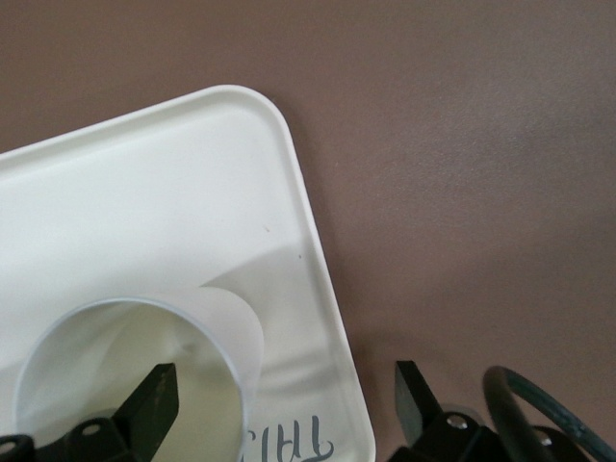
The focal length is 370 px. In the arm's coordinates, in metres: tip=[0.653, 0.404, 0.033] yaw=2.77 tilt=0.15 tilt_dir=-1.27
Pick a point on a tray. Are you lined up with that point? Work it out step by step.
Tray: at (178, 192)
Going straight down, the gripper lands at: (295, 346)
Gap right in the picture ≈ -0.061 m
Gap up in the picture ≈ 0.082 m
Picture right, in the arm's axes = (cos(yaw), sin(yaw)) = (cos(2.77), sin(2.77)) = (-0.932, 0.363)
Picture up, in the arm's axes = (-sin(yaw), cos(yaw)) = (-0.363, -0.932)
Move = gap right · picture right + gap up · picture up = -0.061 · (-0.932, 0.363) + 0.082 · (-0.363, -0.932) = (0.027, -0.099) m
Target = tip + move = (0.653, 0.404) + (0.027, -0.099) = (0.680, 0.305) m
Distance to move = √(0.027² + (-0.099)²) = 0.103 m
Lined up (within 0.02 m)? 0.103 ≥ 0.02, so no
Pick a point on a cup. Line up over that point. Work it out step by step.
Cup: at (99, 350)
Going straight down, the gripper lands at: (295, 346)
Gap right in the picture ≈ -0.077 m
Gap up in the picture ≈ 0.012 m
Picture right, in the arm's axes = (cos(yaw), sin(yaw)) = (cos(2.77), sin(2.77)) = (-0.932, 0.363)
Picture up, in the arm's axes = (-sin(yaw), cos(yaw)) = (-0.363, -0.932)
Move = gap right · picture right + gap up · picture up = -0.077 · (-0.932, 0.363) + 0.012 · (-0.363, -0.932) = (0.067, -0.039) m
Target = tip + move = (0.653, 0.404) + (0.067, -0.039) = (0.720, 0.365) m
Distance to move = √(0.067² + (-0.039)²) = 0.078 m
Already lined up (within 0.02 m)? 0.078 ≥ 0.02, so no
